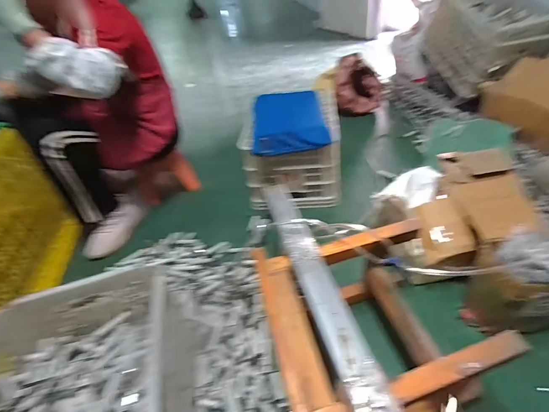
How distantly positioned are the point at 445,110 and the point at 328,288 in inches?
56.14

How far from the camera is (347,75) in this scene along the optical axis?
1.660 meters

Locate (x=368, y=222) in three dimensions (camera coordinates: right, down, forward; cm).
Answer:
(33.5, 5.9, 106.6)

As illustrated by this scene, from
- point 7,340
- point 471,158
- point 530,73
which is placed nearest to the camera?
point 7,340

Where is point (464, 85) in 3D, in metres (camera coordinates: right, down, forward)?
(1.004, -0.632, 1.549)

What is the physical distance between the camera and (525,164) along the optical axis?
120.4cm

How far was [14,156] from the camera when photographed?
1114 mm

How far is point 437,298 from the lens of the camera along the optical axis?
832mm

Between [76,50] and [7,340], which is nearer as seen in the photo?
[7,340]

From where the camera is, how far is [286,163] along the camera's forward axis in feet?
3.766

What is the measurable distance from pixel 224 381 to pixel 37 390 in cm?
36.7

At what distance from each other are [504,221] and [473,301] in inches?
10.22

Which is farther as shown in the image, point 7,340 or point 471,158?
point 471,158

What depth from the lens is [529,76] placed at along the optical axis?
1.201 meters

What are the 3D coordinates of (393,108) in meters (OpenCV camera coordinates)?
(0.736, -0.599, 1.840)

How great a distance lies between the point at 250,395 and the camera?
2.321 ft

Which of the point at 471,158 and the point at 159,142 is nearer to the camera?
the point at 471,158

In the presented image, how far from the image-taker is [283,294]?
2.066 ft

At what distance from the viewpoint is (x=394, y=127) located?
159.7cm

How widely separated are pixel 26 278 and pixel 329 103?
124.1 cm

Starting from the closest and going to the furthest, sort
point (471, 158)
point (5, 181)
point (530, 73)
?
point (471, 158)
point (5, 181)
point (530, 73)

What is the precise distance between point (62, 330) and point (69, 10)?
905 mm

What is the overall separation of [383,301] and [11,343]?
2.704 ft
